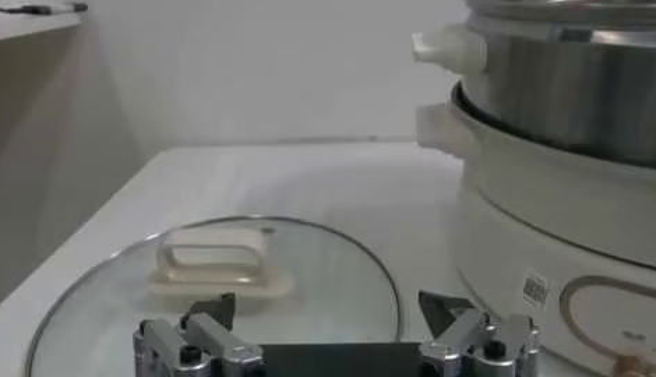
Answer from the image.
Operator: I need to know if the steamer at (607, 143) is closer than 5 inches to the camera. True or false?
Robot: False
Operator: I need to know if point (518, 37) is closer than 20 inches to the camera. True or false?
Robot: True
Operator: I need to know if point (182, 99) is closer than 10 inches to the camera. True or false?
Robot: False
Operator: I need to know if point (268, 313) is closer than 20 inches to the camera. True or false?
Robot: True
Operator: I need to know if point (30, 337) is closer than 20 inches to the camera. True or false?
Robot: True
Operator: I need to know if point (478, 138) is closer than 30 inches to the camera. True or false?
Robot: True
